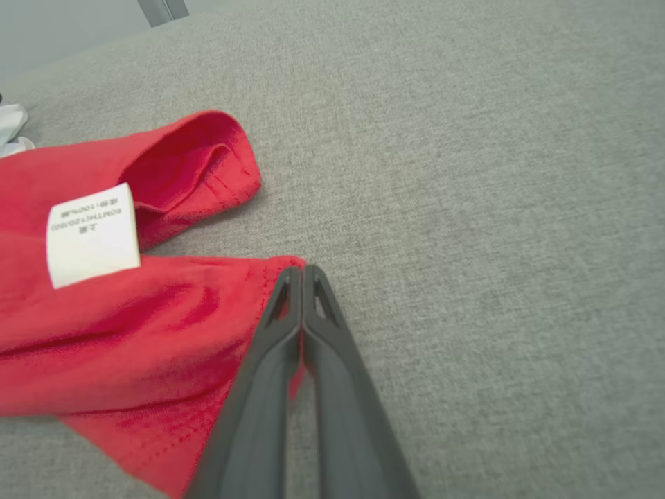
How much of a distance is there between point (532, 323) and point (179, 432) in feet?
0.353

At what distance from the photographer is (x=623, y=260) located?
112 mm

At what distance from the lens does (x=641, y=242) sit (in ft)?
0.375

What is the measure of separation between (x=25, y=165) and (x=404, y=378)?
0.621 feet

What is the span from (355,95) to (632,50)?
0.128 m

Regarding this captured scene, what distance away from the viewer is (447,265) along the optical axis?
0.117 meters

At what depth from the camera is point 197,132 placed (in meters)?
0.143

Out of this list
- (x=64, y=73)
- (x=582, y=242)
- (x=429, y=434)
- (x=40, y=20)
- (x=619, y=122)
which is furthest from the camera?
(x=40, y=20)

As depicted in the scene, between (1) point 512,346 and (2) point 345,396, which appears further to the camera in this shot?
(1) point 512,346

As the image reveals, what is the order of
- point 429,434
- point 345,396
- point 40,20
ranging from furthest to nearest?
point 40,20, point 429,434, point 345,396

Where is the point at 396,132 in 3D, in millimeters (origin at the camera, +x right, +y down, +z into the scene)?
(27, -50, 151)

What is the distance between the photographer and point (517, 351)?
0.335 feet

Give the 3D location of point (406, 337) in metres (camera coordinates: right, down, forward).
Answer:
(0.022, 0.027, 0.107)

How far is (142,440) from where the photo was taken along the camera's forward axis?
94 millimetres

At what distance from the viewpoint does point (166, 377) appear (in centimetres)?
9.7

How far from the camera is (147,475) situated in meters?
0.090

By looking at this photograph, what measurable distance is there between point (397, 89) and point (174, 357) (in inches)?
5.95

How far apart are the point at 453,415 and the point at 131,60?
298 millimetres

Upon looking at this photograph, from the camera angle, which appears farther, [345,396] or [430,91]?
[430,91]

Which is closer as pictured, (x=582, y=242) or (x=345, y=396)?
(x=345, y=396)

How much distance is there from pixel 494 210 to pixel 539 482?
80 millimetres

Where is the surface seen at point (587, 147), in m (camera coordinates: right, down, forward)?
(0.094, -0.038, 0.136)

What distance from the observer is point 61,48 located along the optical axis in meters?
0.544
